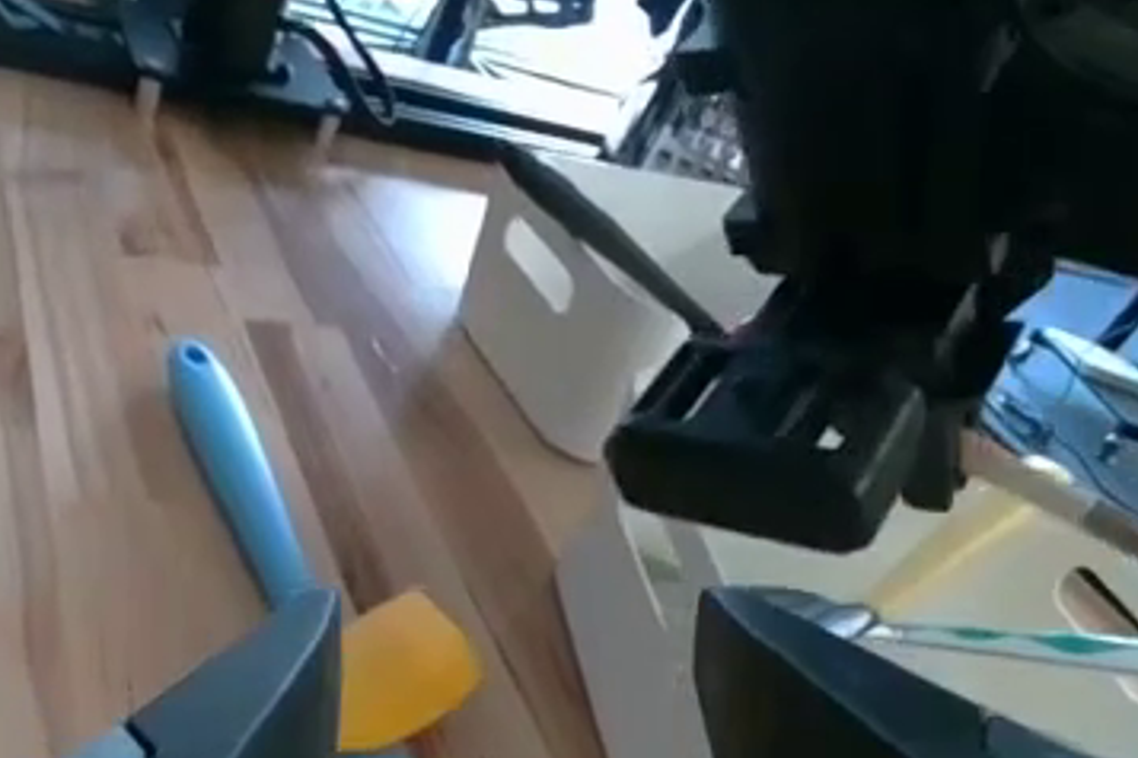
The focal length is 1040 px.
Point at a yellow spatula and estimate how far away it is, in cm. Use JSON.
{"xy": [403, 667], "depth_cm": 28.9}
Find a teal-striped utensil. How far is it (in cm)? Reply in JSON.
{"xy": [1072, 641], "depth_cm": 32.4}
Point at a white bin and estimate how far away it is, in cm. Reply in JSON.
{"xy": [626, 625], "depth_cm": 31.1}
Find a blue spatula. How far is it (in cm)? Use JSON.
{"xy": [253, 517], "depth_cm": 32.8}
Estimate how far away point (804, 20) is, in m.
0.189
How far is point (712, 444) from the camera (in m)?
0.198
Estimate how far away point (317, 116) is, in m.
0.613
